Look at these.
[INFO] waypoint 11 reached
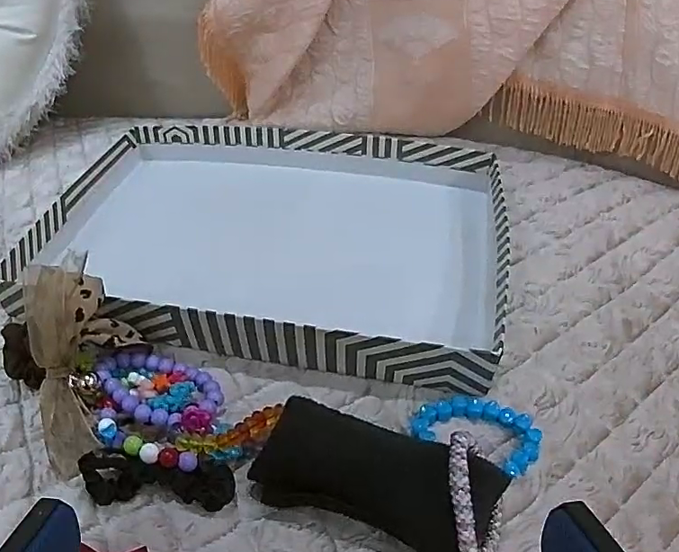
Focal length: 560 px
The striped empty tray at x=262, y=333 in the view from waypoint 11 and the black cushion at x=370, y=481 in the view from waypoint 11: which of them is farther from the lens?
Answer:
The striped empty tray.
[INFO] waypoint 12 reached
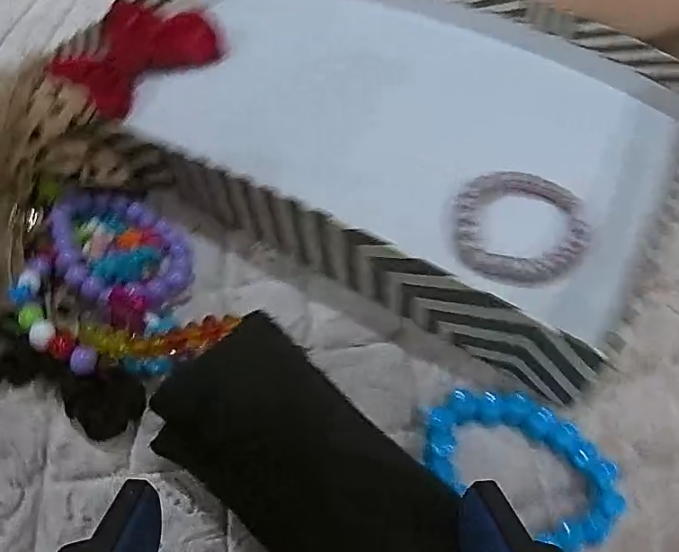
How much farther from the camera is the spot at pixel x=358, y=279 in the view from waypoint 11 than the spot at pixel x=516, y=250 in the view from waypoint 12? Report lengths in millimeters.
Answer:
156 mm.
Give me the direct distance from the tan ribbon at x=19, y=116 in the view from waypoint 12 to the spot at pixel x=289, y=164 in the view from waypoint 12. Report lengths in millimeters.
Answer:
120 mm.
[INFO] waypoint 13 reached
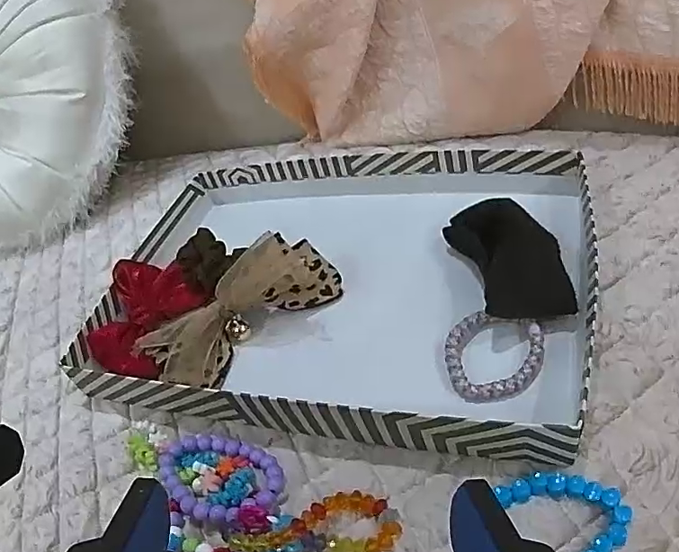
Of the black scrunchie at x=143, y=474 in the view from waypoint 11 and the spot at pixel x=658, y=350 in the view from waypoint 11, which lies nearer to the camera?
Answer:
The black scrunchie at x=143, y=474 in the view from waypoint 11.
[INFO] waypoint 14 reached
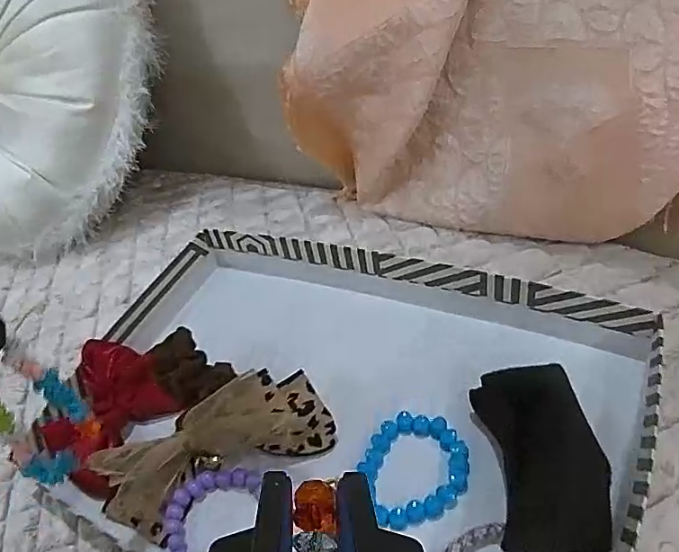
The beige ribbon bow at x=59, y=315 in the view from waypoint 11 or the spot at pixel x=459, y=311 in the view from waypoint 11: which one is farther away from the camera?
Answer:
The spot at pixel x=459, y=311 in the view from waypoint 11.
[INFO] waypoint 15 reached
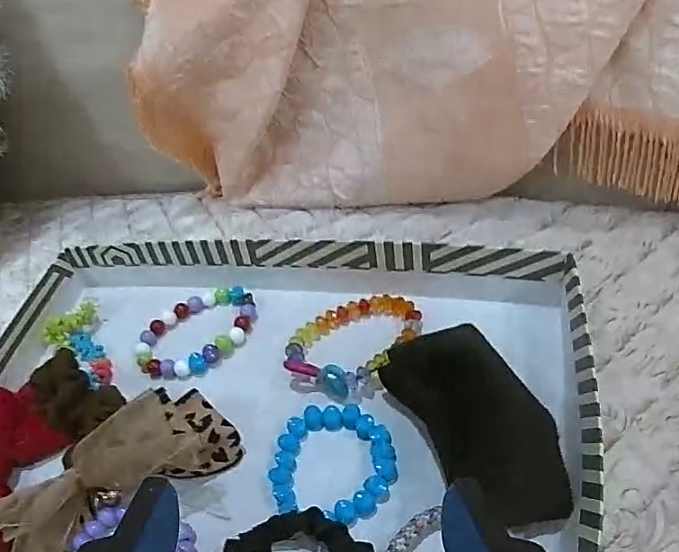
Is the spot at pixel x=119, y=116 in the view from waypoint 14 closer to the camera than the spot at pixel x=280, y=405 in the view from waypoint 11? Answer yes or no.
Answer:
No.
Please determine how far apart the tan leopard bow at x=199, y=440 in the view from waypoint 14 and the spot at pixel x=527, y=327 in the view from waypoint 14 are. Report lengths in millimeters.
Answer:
201 mm.
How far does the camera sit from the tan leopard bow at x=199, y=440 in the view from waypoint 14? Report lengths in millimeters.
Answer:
272 mm.
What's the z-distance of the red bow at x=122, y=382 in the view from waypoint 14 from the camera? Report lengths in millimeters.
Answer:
325 mm.
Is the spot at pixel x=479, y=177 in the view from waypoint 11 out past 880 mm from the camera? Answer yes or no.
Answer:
No.
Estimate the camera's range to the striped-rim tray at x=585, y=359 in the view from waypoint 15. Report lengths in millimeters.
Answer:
229 mm.
